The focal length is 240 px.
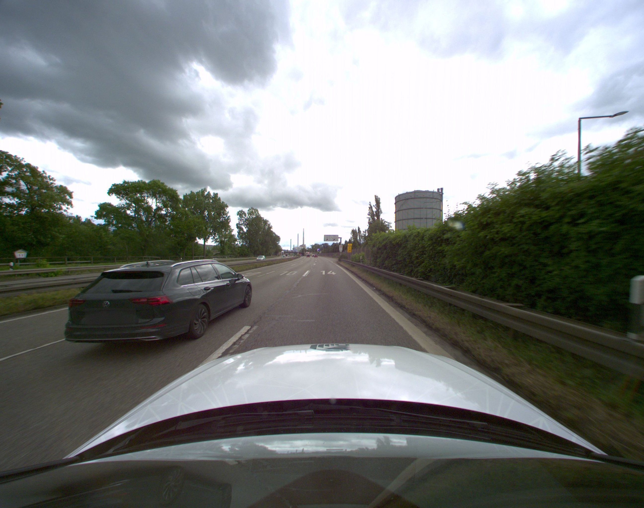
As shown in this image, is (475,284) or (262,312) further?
(262,312)

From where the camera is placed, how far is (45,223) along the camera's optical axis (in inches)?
1040

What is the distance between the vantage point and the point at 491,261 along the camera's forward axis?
4.82m

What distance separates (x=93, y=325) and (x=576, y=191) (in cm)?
630

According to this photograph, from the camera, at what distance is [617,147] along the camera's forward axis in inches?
124

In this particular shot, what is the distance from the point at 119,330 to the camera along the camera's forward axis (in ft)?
9.50

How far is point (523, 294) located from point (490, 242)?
112 centimetres

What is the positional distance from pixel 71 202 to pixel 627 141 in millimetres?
40179

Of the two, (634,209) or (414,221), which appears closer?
(634,209)

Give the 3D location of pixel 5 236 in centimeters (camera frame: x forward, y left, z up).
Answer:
(2430, 3237, 164)

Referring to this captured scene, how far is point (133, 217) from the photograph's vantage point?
138 ft

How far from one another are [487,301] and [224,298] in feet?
17.3

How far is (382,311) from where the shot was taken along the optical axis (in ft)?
20.6

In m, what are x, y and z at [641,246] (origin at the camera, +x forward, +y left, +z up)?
(2.49, -3.26, 0.07)

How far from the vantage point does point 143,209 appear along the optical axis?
39.3 meters

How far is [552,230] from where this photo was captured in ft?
11.0

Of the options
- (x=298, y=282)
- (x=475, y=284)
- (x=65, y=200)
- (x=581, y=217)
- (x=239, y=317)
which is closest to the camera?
(x=581, y=217)

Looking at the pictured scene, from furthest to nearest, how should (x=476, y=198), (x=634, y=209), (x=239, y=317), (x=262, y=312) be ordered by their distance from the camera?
1. (x=262, y=312)
2. (x=239, y=317)
3. (x=476, y=198)
4. (x=634, y=209)

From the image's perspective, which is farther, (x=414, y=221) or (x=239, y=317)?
(x=414, y=221)

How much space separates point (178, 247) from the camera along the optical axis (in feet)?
165

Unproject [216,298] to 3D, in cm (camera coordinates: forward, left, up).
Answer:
(521, 238, -98)

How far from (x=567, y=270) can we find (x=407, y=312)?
335 cm

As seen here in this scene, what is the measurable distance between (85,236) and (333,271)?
1520 inches
